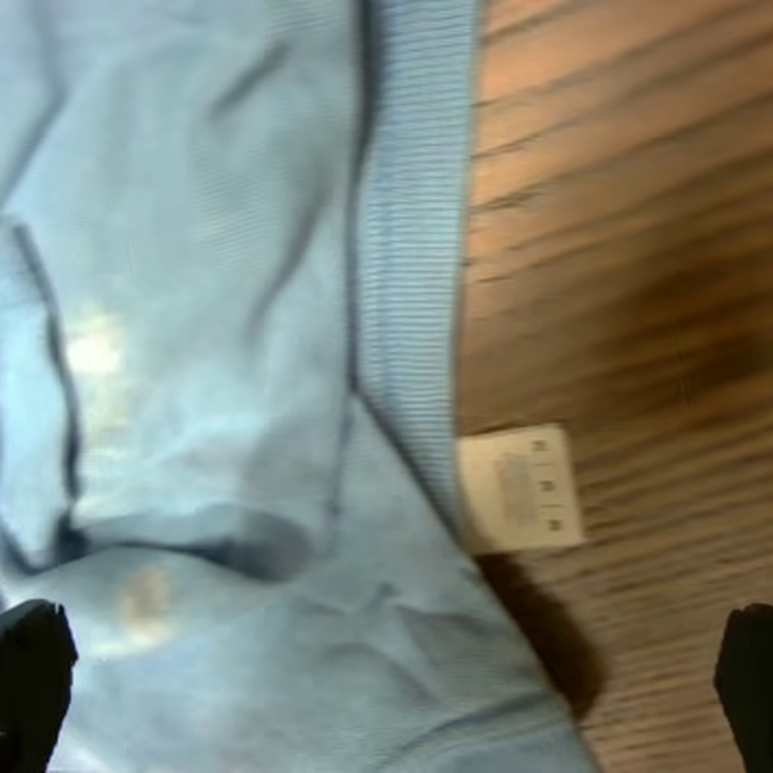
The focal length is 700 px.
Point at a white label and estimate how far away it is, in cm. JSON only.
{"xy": [514, 462], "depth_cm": 14.3}
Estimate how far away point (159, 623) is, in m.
0.15
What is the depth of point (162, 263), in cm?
13.1
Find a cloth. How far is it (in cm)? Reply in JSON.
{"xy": [89, 245], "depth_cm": 13.4}
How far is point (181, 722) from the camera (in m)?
0.17
